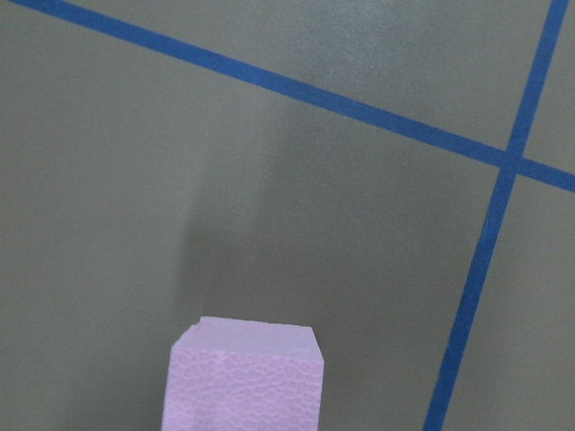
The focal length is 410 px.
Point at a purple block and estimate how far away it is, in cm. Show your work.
Location: (243, 374)
Opposite edges: (168, 373), (322, 373)
Size in pixels = 322 - 168 = 154 px
Physical size ≈ 6.1 cm
Distance = focal length * physical size / size in pixels = 410 * 6.1 / 154 = 16.2 cm
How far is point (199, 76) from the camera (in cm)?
23.3
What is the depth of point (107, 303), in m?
0.23
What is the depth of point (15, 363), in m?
0.22
